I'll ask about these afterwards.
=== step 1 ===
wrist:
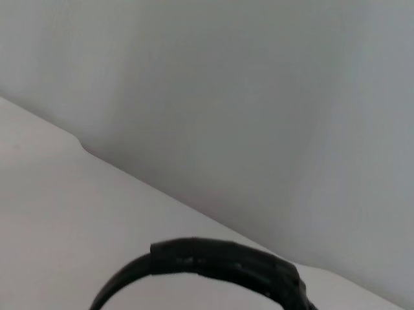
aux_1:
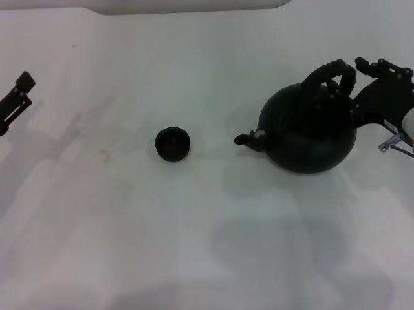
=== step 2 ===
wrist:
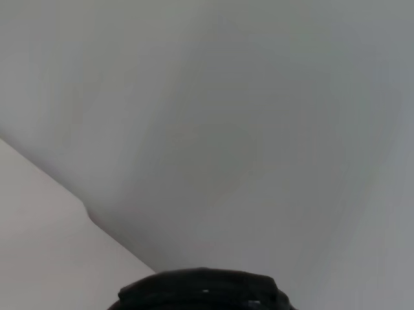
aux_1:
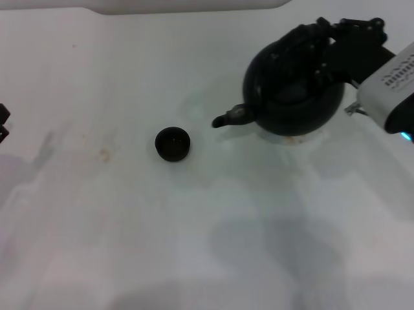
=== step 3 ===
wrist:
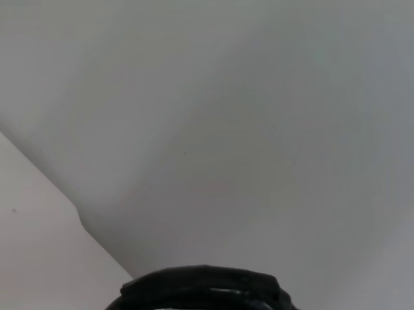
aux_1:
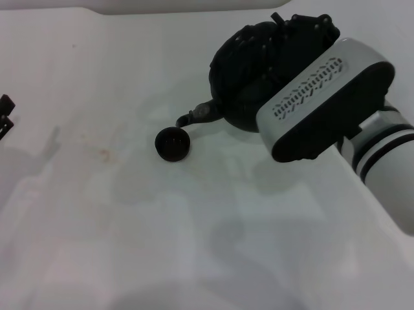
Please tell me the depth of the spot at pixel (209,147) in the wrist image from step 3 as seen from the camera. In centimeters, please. 49.6cm.
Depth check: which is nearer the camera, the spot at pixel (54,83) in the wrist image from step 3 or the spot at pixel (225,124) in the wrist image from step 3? The spot at pixel (225,124) in the wrist image from step 3.
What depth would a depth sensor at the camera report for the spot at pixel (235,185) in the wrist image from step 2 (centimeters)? 47.9cm.
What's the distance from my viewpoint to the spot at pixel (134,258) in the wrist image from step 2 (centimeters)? 50.5cm.
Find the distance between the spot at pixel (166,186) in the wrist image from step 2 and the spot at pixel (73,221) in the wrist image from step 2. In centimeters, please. 13.1cm.
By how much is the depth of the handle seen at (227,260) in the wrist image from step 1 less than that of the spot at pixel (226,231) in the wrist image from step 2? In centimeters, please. 34.4cm.
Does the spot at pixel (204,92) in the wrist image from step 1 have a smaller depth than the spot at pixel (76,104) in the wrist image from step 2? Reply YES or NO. YES.
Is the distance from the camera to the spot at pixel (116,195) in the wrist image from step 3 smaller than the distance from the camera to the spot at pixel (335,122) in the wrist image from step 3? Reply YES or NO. NO.
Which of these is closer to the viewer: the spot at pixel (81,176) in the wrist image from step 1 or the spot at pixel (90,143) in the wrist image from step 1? The spot at pixel (81,176) in the wrist image from step 1.
